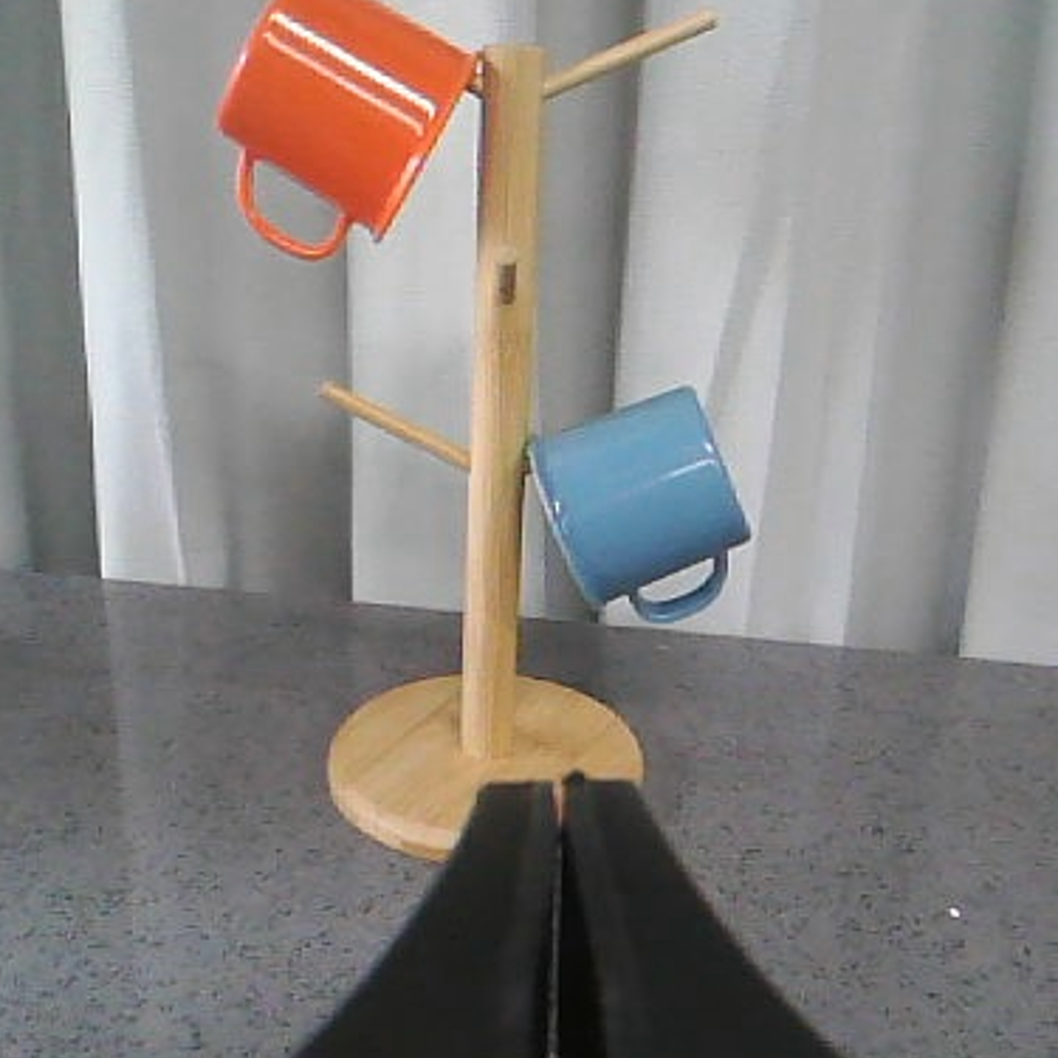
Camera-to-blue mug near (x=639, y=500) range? 50.4 centimetres
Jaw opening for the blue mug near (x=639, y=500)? 6.8 centimetres
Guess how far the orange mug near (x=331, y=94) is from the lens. 45.3 centimetres
